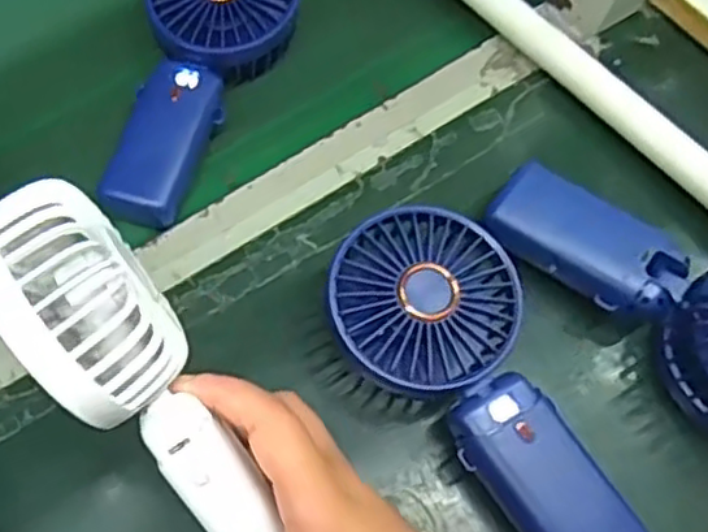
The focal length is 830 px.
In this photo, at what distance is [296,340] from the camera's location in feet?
1.368

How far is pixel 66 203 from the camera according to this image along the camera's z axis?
276 mm

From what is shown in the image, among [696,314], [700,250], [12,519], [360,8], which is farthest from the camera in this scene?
[360,8]

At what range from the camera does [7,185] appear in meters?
0.441

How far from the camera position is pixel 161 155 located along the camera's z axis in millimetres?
437

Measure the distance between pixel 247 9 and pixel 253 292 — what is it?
0.532 feet

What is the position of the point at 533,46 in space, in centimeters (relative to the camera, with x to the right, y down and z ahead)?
(9.7, -12.3, 50.1)

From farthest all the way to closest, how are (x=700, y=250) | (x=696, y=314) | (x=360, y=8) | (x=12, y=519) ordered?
(x=360, y=8), (x=700, y=250), (x=696, y=314), (x=12, y=519)

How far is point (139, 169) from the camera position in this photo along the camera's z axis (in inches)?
17.05

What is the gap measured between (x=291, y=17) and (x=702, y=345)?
26.9 centimetres

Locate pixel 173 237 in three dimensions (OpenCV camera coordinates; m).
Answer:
(-0.098, -0.015, 0.440)

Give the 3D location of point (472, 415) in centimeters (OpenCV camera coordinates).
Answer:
(5.1, 6.8, 38.6)

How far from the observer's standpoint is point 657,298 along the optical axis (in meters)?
0.421

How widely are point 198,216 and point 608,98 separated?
0.231 metres

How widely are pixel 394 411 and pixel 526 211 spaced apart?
11.8 cm

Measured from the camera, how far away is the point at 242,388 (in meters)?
0.304

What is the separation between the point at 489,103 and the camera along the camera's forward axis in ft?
1.608

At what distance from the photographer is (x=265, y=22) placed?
47.0 centimetres

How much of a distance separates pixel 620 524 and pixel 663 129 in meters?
0.211

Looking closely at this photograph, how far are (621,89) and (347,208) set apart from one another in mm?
160

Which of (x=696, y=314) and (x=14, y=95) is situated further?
(x=14, y=95)

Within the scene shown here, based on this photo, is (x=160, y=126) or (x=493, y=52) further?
(x=493, y=52)
